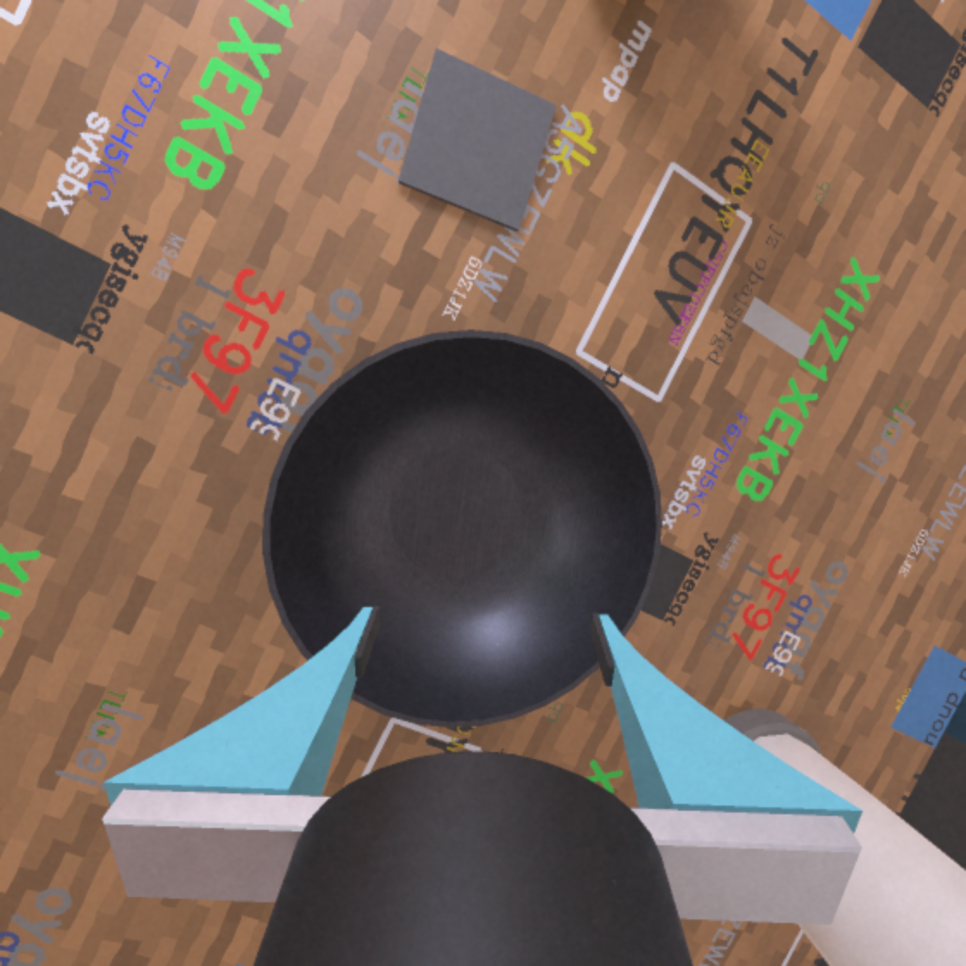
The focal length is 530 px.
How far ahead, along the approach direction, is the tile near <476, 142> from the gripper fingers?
193 millimeters.
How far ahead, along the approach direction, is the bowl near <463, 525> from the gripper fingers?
146 millimeters.
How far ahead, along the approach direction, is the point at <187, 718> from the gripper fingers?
95 millimeters.
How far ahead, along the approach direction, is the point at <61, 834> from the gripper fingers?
68 millimeters.
